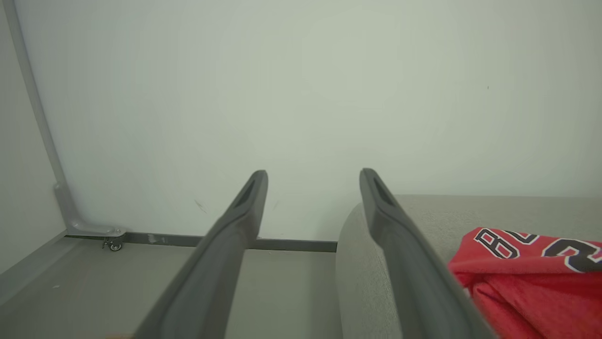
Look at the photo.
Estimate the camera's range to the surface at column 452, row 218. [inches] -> 17.6in
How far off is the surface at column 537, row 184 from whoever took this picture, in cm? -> 73.5cm
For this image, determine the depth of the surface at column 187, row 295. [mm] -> 60mm
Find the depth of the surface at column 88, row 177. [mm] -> 818mm
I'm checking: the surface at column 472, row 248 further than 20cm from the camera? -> Yep
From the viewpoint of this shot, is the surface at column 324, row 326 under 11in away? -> Nope
